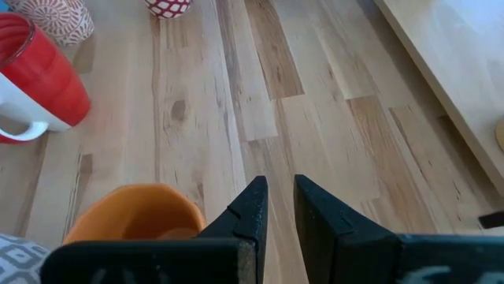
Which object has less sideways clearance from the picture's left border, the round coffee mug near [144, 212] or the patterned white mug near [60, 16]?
The patterned white mug.

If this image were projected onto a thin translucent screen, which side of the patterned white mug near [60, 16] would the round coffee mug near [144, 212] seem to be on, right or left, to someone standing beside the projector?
Right.

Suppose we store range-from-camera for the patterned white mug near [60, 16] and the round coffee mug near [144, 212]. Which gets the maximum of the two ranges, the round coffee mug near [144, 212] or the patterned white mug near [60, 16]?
The patterned white mug.

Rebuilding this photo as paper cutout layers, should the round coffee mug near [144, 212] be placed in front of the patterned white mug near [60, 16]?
Yes.

